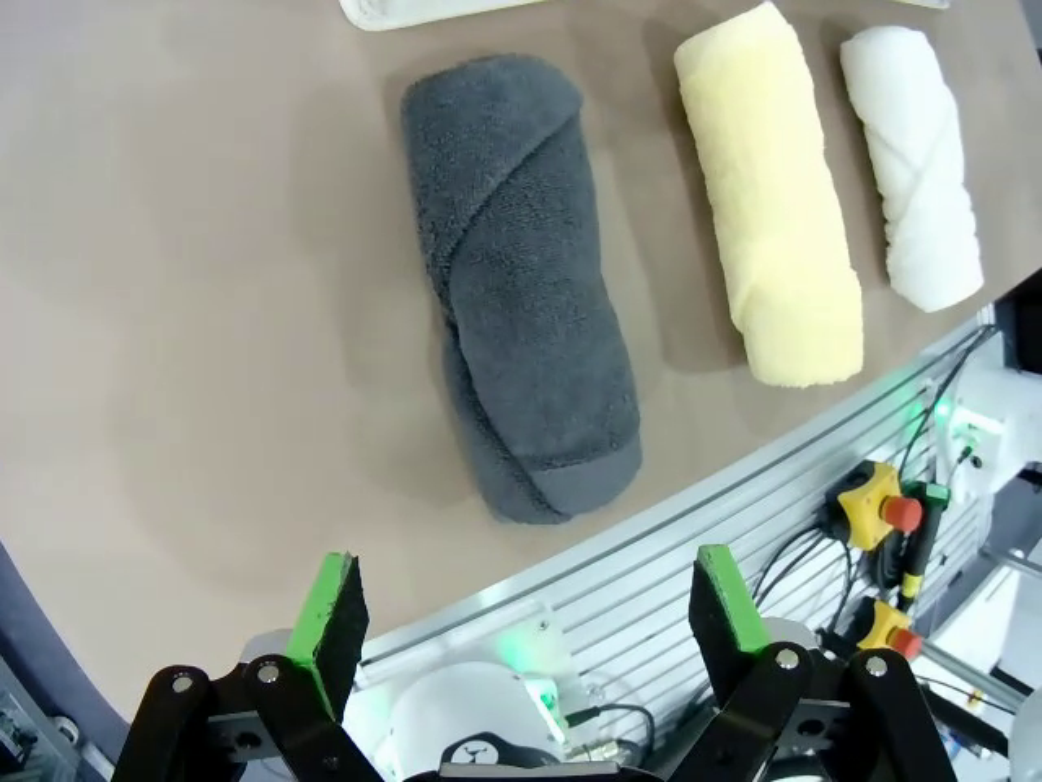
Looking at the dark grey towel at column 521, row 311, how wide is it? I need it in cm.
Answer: 7.4 cm
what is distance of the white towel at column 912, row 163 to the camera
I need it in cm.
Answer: 32.9 cm
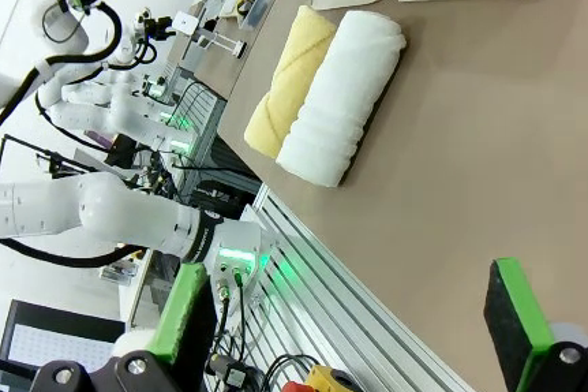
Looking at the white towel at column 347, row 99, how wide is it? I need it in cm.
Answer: 7.9 cm
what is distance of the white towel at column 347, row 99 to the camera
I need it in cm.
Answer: 55.1 cm
